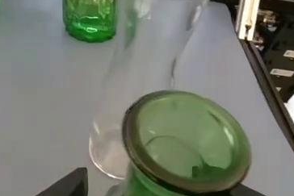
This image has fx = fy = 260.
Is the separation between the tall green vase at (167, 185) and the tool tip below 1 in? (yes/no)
No
